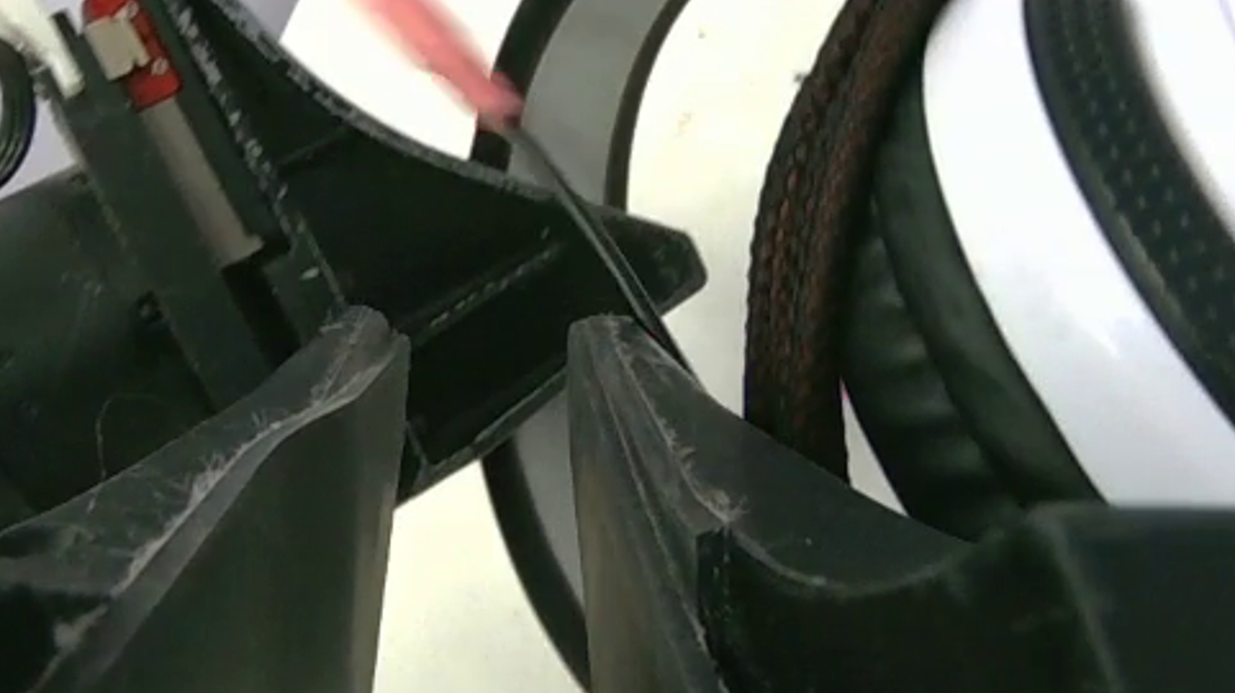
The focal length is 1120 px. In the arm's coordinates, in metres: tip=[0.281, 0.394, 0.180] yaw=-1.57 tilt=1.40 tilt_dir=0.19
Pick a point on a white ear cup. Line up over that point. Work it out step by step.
White ear cup: at (1223, 170)
Spot straight below the gripper: (1047, 486)
Offset right in the picture ≈ 0.087 m
Offset up in the picture ≈ -0.006 m (as if seen from straight overhead; perspective puts the point's pixel above the landing spot)
Picture right, in the arm's axes = (cos(yaw), sin(yaw)) = (cos(-1.57), sin(-1.57)) = (0.001, -1.000)
Picture up, in the arm's axes = (-sin(yaw), cos(yaw)) = (1.000, 0.001)
Move = offset right * picture right + offset up * picture up = 0.087 * (0.001, -1.000) + (-0.006) * (1.000, 0.001) = (-0.006, -0.087) m
Goal = tip + move = (0.281, 0.394) + (-0.006, -0.087) = (0.275, 0.307) m
Distance to move = sqrt((-0.006)^2 + (-0.087)^2) = 0.087 m
Lined up before the move (within 0.02 m)? 0.087 >= 0.02, so no
